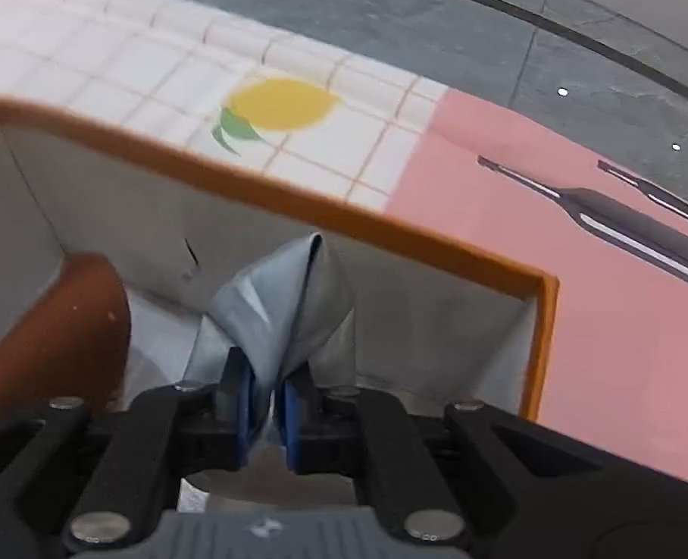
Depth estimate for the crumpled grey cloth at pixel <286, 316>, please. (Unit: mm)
110mm.
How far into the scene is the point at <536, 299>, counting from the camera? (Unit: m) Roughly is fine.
0.16m.
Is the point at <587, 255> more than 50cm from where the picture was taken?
No.
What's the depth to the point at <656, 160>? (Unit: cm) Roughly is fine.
93cm.
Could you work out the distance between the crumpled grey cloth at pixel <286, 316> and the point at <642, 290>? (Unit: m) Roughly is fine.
0.25m.
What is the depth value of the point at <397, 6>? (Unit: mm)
1084mm.
